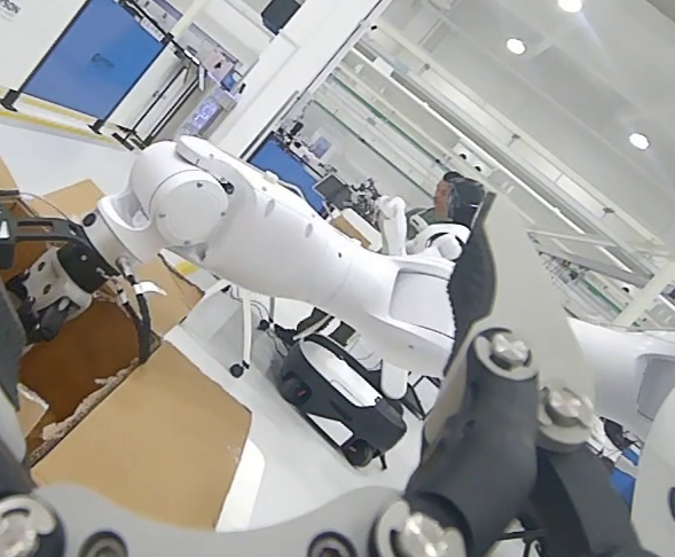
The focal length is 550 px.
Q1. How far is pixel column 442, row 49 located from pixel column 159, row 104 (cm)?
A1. 545

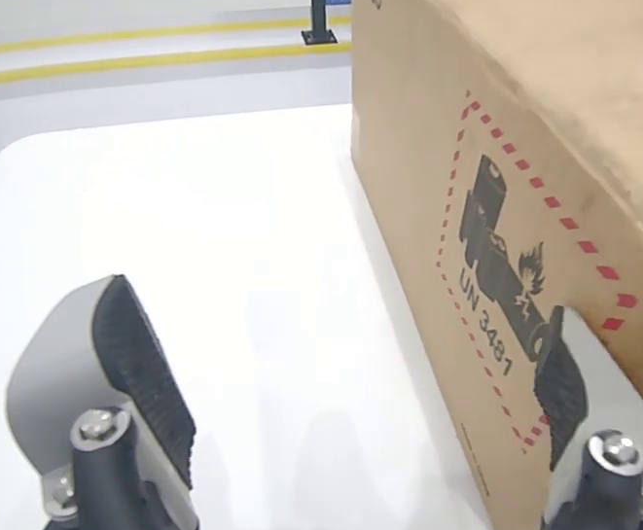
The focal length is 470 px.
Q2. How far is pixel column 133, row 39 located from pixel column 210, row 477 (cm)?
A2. 215

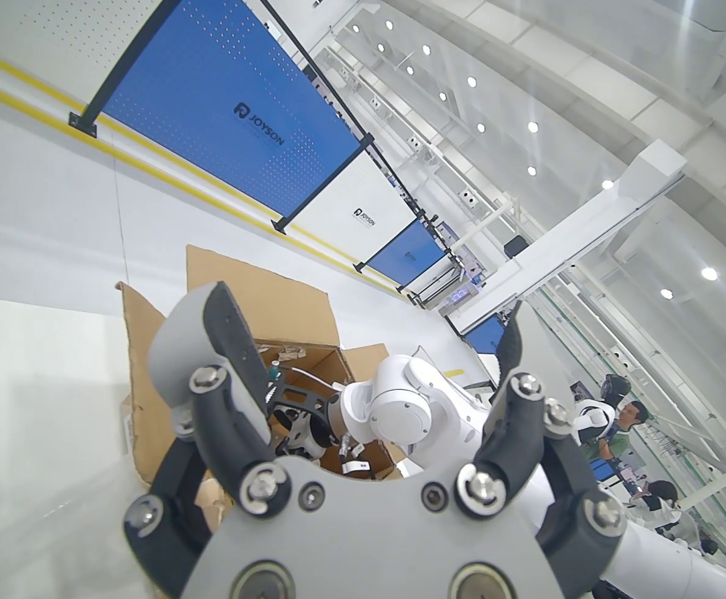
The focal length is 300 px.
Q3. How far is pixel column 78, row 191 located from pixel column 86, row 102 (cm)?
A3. 62

